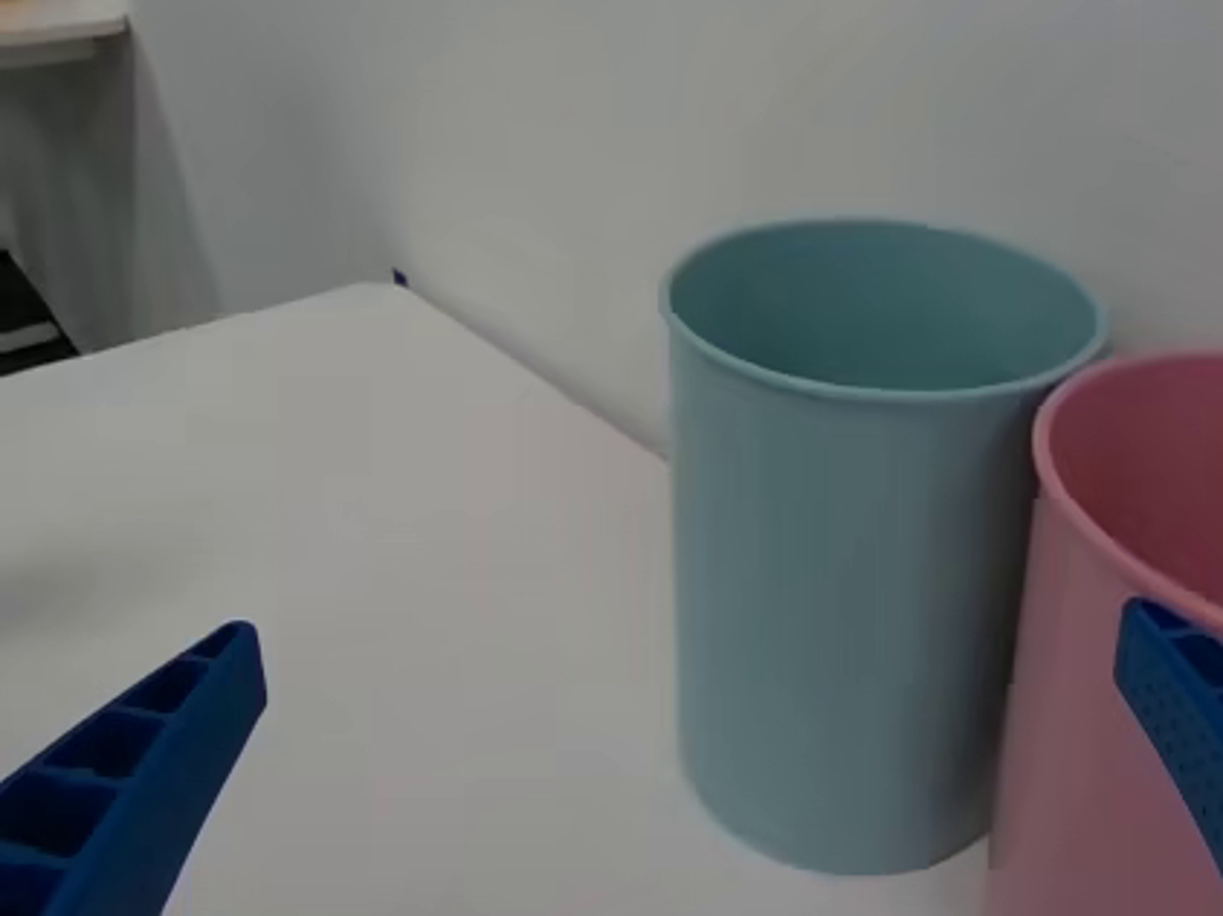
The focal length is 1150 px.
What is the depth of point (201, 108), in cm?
135.0
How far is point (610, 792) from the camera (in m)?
0.490
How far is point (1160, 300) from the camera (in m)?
0.440
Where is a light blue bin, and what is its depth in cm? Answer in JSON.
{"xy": [853, 476], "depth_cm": 36.8}
